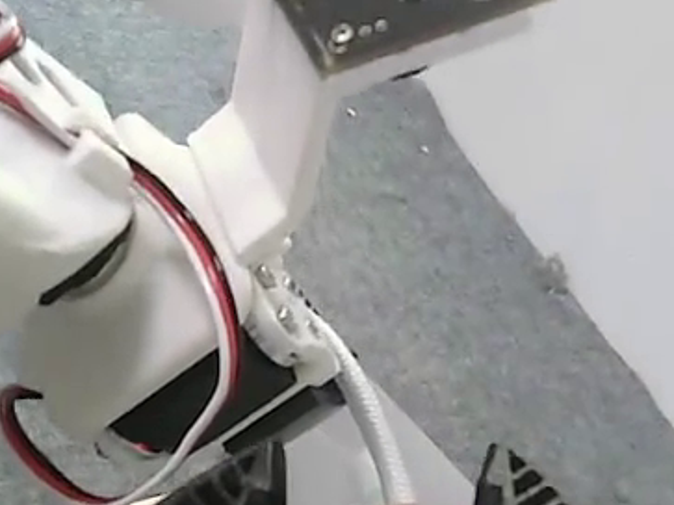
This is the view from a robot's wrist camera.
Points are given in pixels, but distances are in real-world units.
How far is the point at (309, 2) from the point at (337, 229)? approx. 37.7 centimetres
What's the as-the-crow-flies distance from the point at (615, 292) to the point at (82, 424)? approx. 46.1 centimetres
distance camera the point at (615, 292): approx. 55.7 centimetres
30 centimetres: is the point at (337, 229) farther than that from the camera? yes
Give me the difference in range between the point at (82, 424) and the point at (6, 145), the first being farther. approx. 3.5 centimetres
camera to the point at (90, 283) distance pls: approx. 15.5 centimetres
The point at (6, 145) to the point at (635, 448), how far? approx. 44.5 centimetres
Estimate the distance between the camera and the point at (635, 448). approx. 48.7 centimetres
